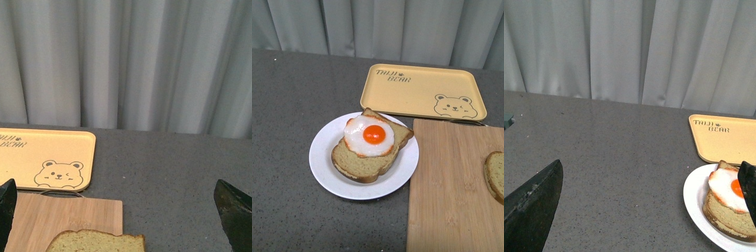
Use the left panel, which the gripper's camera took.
TCP vertical move in camera frame for the slice @ (93, 251)	down
sideways move to the slice @ (93, 251)	left: 0.4 centimetres
axial distance tip to the slice @ (93, 251)	13.9 centimetres
